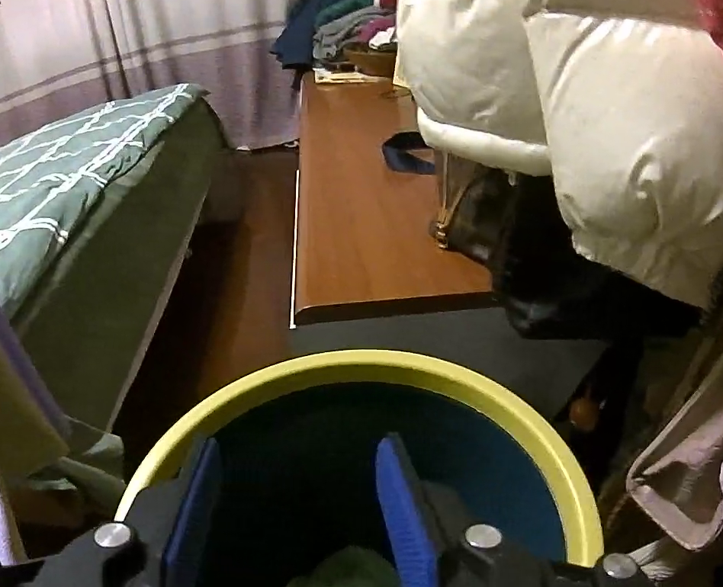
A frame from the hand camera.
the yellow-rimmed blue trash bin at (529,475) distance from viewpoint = 23.1 centimetres.
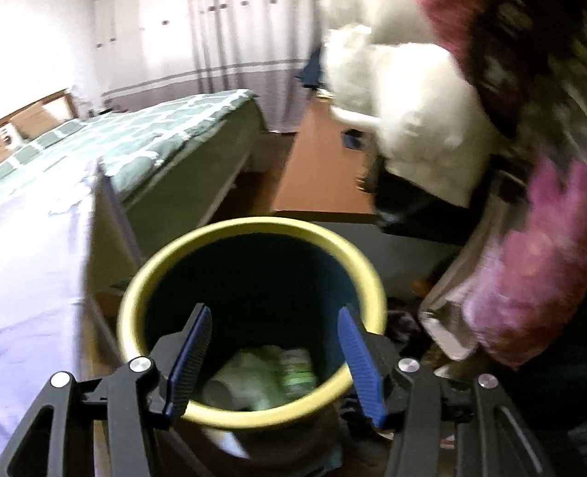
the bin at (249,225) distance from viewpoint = 32.4 centimetres.
